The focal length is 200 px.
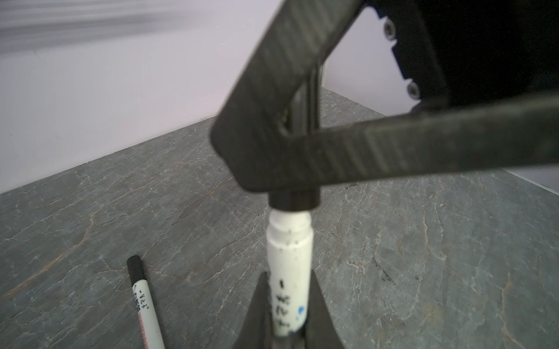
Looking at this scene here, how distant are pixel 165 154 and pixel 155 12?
9.39 inches

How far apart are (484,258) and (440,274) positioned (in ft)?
0.239

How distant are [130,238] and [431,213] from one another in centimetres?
43.9

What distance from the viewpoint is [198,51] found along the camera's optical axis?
1.390 ft

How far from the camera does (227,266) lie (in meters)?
0.243

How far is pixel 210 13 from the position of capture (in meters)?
0.408

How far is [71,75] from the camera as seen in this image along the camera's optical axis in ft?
1.047

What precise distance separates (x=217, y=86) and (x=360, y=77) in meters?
0.396

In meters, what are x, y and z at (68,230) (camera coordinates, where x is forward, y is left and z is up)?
(0.271, 0.296, -0.076)

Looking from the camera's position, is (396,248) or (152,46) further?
(152,46)

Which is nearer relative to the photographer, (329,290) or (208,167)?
(329,290)

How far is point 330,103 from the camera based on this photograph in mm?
550

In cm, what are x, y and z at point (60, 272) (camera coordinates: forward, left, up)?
(23.4, 26.5, -11.3)

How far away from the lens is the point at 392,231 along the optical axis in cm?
28.3

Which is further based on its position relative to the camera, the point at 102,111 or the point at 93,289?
the point at 102,111

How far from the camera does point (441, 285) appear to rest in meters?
0.235

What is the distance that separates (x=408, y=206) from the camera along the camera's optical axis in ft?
1.032

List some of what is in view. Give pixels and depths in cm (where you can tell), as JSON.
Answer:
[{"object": "held pen", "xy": [291, 286], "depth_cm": 5.4}, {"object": "held cap", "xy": [295, 197]}]
